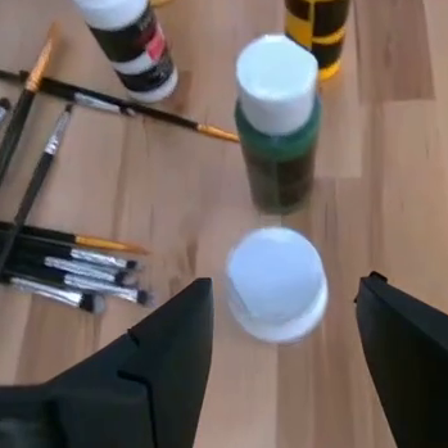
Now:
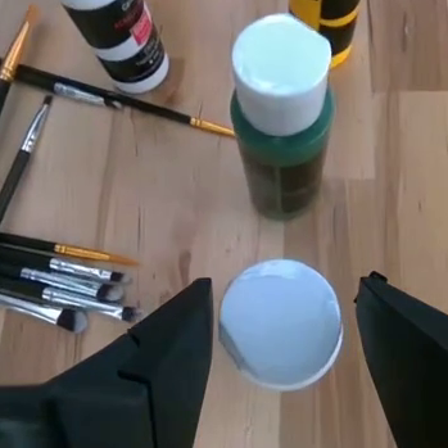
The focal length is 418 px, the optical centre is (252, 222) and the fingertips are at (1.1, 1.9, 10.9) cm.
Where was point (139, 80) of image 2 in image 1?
[151, 90]
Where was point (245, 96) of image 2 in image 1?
[246, 101]
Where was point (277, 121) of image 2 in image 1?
[273, 122]
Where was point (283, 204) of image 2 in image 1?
[280, 198]
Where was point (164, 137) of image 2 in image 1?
[174, 141]
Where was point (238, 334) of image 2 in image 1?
[243, 295]
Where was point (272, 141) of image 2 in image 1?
[269, 140]
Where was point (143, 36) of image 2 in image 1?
[156, 52]
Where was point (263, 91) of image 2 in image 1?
[261, 97]
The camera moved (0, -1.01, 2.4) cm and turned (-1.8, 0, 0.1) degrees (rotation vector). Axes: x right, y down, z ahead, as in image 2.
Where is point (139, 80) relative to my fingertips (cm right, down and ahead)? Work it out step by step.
Match in image 1: (151, 90)
Lens distortion: small
Corrected for the turn = (151, 90) rotated by (1.8, 0, -0.1) degrees = (150, 76)
Shift in x = 150 - 139 = 11 px
Pixels from centre = 150 - 252 = -102 px
Depth = (focal length * move right - pixels from centre * move ahead) / shift = (418 * 0 - (-102) * 2.4) / 11 = (0 - (-244.8)) / 11 = 244.8 / 11 = 22.3 cm
Right of the camera = (x - centre x) * depth / focal length = (139 - 252) * 22.3 / 418 = -6.0 cm
Down from the camera = (y - centre y) * depth / focal length = (80 - 222) * 22.3 / 418 = -7.6 cm
From the fingertips = (right, down, depth) - fingertips = (-6.0, -7.6, 22.3) - (1.1, 1.9, 10.9) = (-7.1, -9.5, 11.4) cm
Between the fingers? no
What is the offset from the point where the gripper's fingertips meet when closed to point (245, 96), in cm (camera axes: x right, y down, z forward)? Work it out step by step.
Match in image 1: (246, 101)
Lens distortion: small
Corrected for the turn = (246, 101) rotated by (1.8, 0, -0.1) degrees = (246, 87)
Shift in y = 87 - 96 = -9 px, too small to triangulate
Estimated depth: about 11.4 cm
Right of the camera = (x - centre x) * depth / focal length = (245 - 252) * 11.4 / 418 = -0.2 cm
Down from the camera = (y - centre y) * depth / focal length = (96 - 222) * 11.4 / 418 = -3.4 cm
From the fingertips = (right, down, depth) - fingertips = (-0.2, -3.4, 11.4) - (1.1, 1.9, 10.9) = (-1.3, -5.3, 0.5) cm
Between the fingers? no
